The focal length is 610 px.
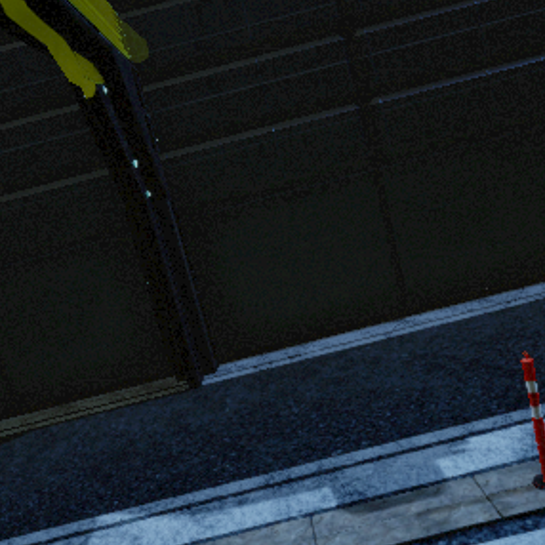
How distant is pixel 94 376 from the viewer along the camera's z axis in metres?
8.99

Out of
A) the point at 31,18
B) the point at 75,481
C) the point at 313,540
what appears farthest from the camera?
the point at 75,481

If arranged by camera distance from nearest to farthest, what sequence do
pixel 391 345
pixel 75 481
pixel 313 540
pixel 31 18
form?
pixel 313 540 < pixel 31 18 < pixel 75 481 < pixel 391 345

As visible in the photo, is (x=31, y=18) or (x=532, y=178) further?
(x=532, y=178)

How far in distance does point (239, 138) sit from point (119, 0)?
2.35 metres

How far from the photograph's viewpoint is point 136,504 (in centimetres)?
547

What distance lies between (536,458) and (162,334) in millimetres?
5228

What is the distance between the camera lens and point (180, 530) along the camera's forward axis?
4897 millimetres

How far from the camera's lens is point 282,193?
28.5 feet

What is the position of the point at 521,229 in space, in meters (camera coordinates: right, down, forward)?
(3.59, -0.61, 8.96)

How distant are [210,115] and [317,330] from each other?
3435 mm

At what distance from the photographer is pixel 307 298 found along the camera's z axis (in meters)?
8.96

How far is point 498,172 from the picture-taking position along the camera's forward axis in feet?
28.9

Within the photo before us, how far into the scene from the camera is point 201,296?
8551mm

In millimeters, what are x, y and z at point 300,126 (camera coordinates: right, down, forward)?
(361, -1972, 8331)

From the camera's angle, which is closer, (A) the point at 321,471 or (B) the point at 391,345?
(A) the point at 321,471

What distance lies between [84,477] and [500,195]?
6.66 m

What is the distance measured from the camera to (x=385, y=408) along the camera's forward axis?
20.1 ft

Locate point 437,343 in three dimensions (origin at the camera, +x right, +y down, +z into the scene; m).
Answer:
(2.01, 0.89, 7.55)

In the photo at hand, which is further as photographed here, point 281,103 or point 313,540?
point 281,103

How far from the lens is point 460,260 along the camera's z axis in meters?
8.98

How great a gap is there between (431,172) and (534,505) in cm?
553

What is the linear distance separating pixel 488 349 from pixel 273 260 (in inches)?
128
